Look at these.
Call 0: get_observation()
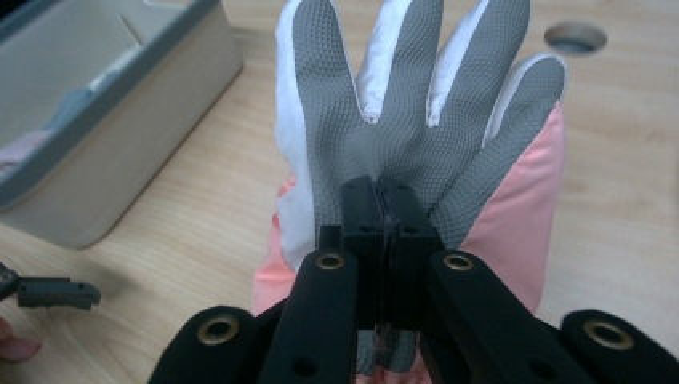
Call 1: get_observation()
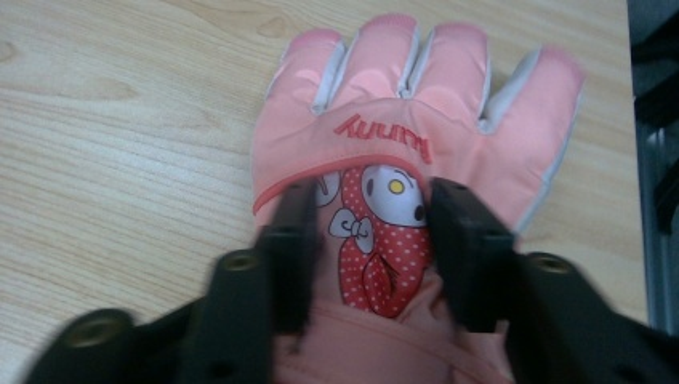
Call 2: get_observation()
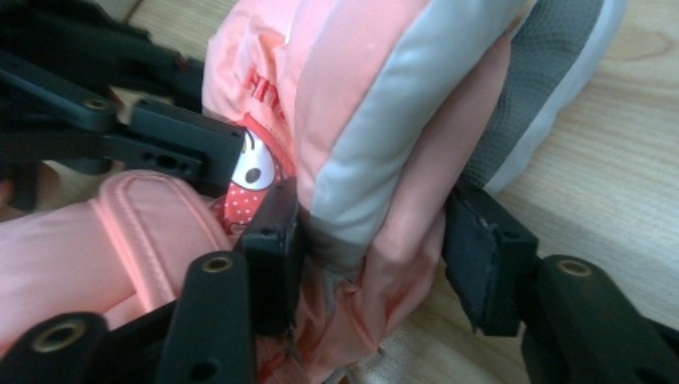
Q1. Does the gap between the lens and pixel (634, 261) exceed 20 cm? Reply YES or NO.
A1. NO.

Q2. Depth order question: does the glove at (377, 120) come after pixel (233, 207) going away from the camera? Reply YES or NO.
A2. NO.

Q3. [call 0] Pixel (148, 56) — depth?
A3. About 25.8 cm.

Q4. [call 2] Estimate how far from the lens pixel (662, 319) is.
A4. About 9.6 cm.

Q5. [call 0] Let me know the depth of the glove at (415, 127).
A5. About 12.0 cm.

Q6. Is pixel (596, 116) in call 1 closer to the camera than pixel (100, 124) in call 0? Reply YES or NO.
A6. YES.

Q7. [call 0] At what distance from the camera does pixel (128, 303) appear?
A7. About 24.3 cm.

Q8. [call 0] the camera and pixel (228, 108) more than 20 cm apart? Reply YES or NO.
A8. YES.

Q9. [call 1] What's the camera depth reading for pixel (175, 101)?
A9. About 14.2 cm.

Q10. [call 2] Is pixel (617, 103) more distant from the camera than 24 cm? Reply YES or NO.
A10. NO.

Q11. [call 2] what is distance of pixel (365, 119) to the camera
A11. About 6.1 cm.

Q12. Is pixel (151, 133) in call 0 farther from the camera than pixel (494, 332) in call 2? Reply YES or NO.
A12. YES.

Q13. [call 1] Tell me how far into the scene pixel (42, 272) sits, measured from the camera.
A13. About 11.1 cm.

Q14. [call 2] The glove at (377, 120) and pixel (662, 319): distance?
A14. About 10.3 cm.

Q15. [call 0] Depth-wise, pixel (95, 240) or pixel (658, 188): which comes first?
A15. Pixel (658, 188).

